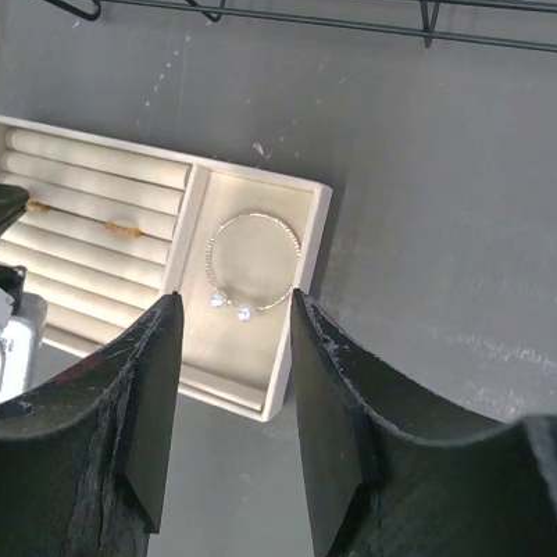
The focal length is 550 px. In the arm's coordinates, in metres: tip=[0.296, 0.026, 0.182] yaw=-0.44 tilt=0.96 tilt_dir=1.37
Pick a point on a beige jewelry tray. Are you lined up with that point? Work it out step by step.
Beige jewelry tray: at (236, 363)
Going straight down, the gripper lands at: (335, 283)
Error right in the picture: about -0.058 m
Error up in the picture: about -0.049 m
Picture right, in the arm's axes = (cos(yaw), sin(yaw)) = (cos(-0.44), sin(-0.44)) = (0.905, -0.426)
Picture up, in the arm's axes = (-sin(yaw), cos(yaw)) = (0.426, 0.905)
Move = error right * picture right + error up * picture up = -0.058 * (0.905, -0.426) + (-0.049) * (0.426, 0.905) = (-0.073, -0.020) m
New position = tip + move = (0.296, 0.026) + (-0.073, -0.020) = (0.223, 0.006) m
Length of the move = sqrt((-0.073)^2 + (-0.020)^2) = 0.076 m
Lined up (within 0.02 m)? 0.076 >= 0.02, so no
